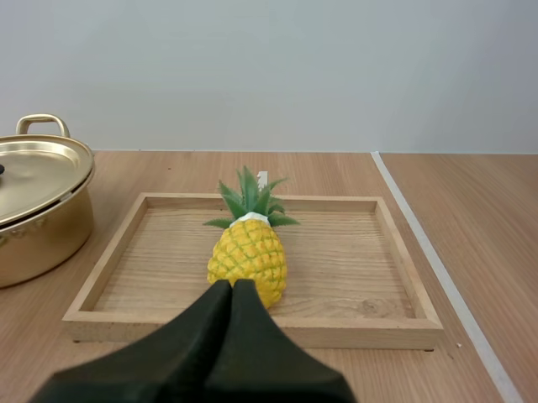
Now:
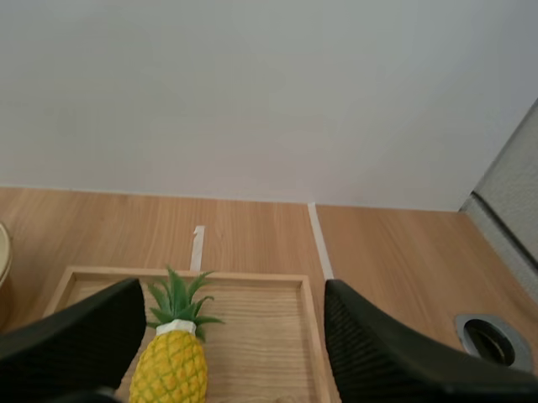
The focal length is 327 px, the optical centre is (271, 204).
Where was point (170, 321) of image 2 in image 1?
[244, 214]
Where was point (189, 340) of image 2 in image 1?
[266, 226]
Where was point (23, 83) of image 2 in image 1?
[103, 37]
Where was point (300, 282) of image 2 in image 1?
[375, 203]
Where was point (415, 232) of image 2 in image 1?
[496, 171]
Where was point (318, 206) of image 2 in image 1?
[382, 154]
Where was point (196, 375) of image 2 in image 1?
[276, 252]
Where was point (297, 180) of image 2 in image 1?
[358, 125]
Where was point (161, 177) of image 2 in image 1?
[223, 130]
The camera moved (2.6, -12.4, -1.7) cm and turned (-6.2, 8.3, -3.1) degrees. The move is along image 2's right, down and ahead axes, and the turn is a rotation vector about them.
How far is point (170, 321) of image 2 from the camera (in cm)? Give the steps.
In image 1: (244, 214)
Lens distortion: small
With the camera's turn undone = (244, 214) rotated by (6.2, -8.3, 3.1) degrees = (196, 176)
Disparity in y = 176 - 321 = -145 px
Pixels from centre = 176 - 204 = -28 px
Depth = (focal length * move down - pixels from centre * move ahead) / disparity = (327 * (-12.4) - (-28) * (-1.7)) / (-145) = (-4054.8 - 47.6) / (-145) = -4102.4 / (-145) = 28.3 cm
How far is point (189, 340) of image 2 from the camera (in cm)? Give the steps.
In image 1: (266, 226)
Lens distortion: small
With the camera's turn undone = (266, 226) rotated by (6.2, -8.3, 3.1) degrees = (218, 189)
Disparity in y = 189 - 340 = -151 px
Pixels from centre = 189 - 204 = -15 px
Depth = (focal length * move down - pixels from centre * move ahead) / disparity = (327 * (-12.4) - (-15) * (-1.7)) / (-151) = (-4054.8 - 25.5) / (-151) = -4080.3 / (-151) = 27.0 cm
